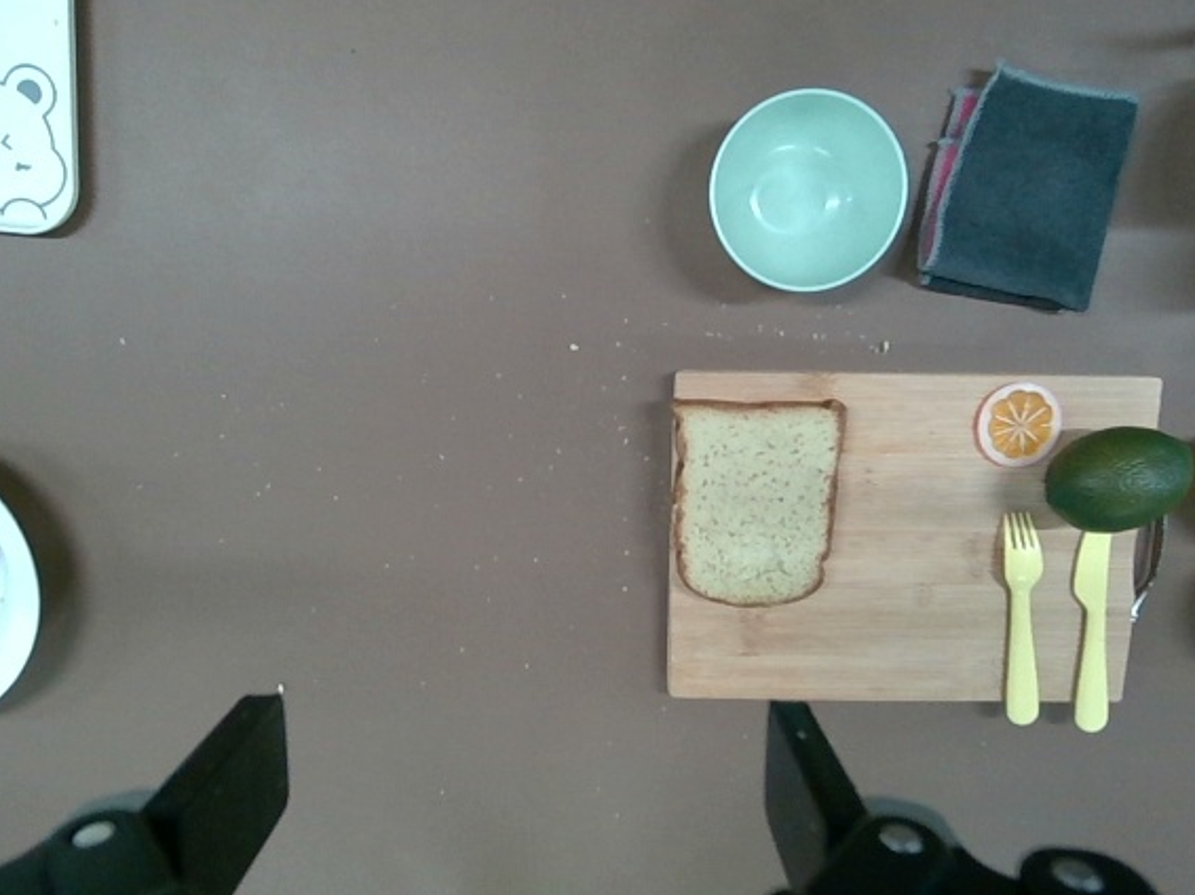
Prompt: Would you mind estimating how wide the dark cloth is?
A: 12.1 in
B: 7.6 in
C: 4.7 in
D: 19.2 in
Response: C

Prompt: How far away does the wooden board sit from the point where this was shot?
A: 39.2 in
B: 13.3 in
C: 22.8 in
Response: C

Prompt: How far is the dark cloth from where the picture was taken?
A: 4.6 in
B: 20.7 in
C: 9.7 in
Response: B

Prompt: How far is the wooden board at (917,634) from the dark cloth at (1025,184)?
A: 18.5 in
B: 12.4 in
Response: B

